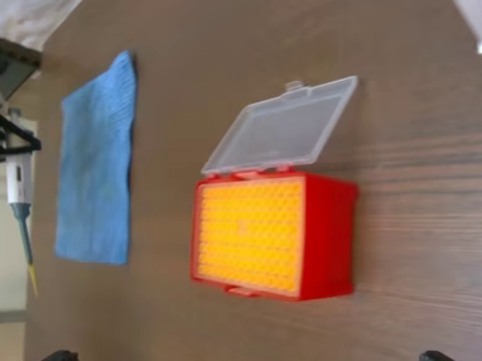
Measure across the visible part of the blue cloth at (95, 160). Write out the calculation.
Real span ≈ 30.3 cm
Edges: (90, 262), (100, 75)
Apparent span = √((100 − 90)² + (262 − 75)²) = 187 px
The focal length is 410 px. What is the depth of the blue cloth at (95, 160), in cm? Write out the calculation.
Depth = focal length × real span / apparent span = 410 × 30.3 / 187 = 66.4 cm
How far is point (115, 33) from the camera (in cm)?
64.5
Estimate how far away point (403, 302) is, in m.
0.27
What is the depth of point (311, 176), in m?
0.27
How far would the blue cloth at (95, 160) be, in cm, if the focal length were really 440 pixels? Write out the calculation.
Depth = focal length × real span / apparent span = 440 × 30.3 / 187 = 71.3 cm
